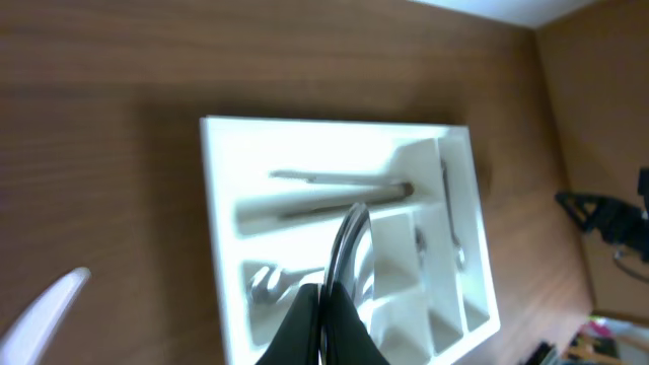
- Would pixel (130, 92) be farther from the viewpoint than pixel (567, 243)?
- No.
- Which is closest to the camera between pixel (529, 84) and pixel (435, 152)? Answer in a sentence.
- Checking pixel (529, 84) against pixel (435, 152), the one with less depth is pixel (435, 152).
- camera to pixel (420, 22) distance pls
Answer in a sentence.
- The distance between the camera and pixel (420, 22) comes out to 23.7 inches.
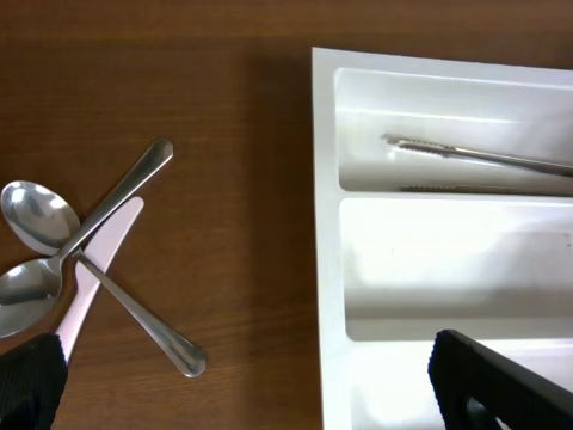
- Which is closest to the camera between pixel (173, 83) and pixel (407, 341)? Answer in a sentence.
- Checking pixel (173, 83) against pixel (407, 341), the one with less depth is pixel (407, 341).
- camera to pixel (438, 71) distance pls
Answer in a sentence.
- The distance between the camera and pixel (438, 71) comes out to 12.4 inches.
